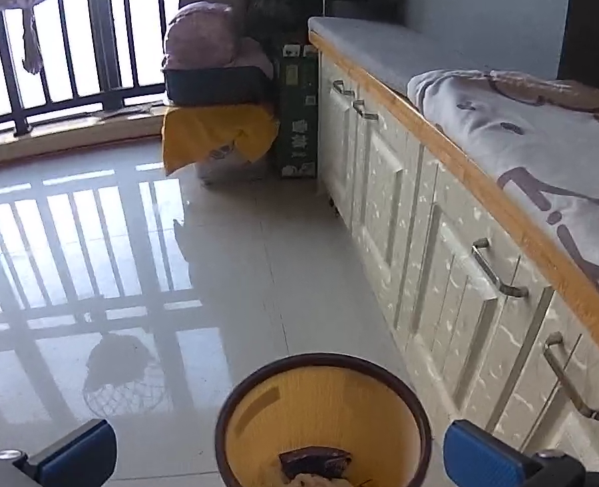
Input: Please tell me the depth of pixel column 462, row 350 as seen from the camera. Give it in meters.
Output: 0.637 m.
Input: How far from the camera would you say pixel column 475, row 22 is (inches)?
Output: 33.8 in.
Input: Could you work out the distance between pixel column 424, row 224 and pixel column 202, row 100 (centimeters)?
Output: 90.4 cm.
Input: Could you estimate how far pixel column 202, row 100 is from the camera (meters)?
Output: 1.409 m.
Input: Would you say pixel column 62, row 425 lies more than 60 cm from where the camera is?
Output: Yes.
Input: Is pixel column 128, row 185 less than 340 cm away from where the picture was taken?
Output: Yes.
